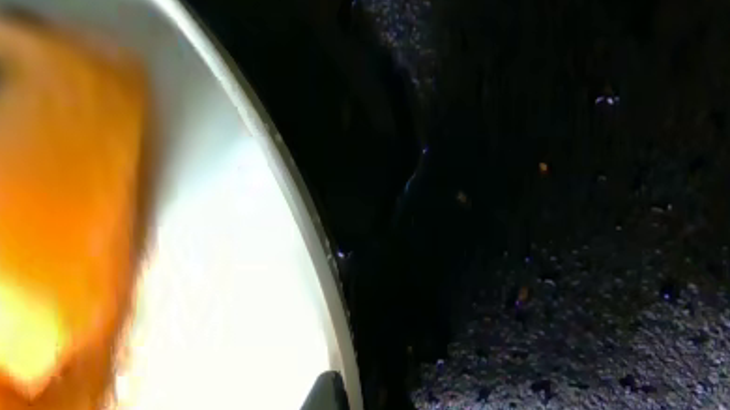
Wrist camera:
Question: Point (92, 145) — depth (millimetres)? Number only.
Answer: 93

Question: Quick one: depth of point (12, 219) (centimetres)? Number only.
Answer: 8.5

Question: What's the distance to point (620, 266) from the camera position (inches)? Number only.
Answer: 3.5

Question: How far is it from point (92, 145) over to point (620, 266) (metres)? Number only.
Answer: 0.081

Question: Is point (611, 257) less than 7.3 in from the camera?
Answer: Yes.

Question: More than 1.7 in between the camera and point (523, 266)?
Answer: Yes.

